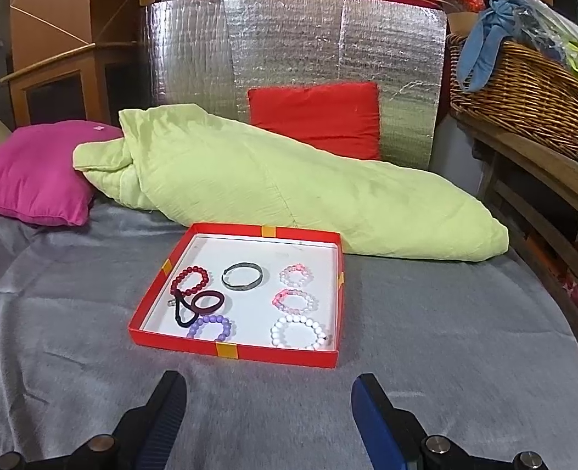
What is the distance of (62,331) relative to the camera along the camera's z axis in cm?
39.6

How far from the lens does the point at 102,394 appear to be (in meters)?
0.317

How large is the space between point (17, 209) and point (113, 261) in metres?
0.294

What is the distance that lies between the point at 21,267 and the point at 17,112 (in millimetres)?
765

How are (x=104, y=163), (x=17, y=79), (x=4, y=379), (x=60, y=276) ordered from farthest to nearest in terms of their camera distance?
(x=17, y=79) → (x=104, y=163) → (x=60, y=276) → (x=4, y=379)

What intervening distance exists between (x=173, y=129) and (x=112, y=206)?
0.212 metres

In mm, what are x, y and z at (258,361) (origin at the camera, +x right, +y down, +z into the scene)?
(-36, 148, 378)

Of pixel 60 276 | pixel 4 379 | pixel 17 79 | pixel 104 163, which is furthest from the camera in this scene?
pixel 17 79

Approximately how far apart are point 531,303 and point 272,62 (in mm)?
982

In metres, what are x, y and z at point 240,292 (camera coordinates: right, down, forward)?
(-0.071, 0.083, 0.482)

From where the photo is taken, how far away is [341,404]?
0.329m

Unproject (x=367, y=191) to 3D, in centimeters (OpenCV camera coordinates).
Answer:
(13.8, -7.8, 58.4)

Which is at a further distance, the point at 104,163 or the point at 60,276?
the point at 104,163

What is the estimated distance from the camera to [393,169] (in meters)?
0.732

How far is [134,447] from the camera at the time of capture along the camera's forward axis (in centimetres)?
6.4

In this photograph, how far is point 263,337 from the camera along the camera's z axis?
40.8 cm

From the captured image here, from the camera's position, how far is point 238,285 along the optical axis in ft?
1.625

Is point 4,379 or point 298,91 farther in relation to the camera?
point 298,91

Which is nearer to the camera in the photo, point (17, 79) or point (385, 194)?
point (385, 194)

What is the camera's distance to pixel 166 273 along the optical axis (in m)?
0.500

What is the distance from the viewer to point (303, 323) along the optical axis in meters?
0.429

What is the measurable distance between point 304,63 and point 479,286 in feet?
2.798

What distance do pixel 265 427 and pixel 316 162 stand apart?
0.465 metres
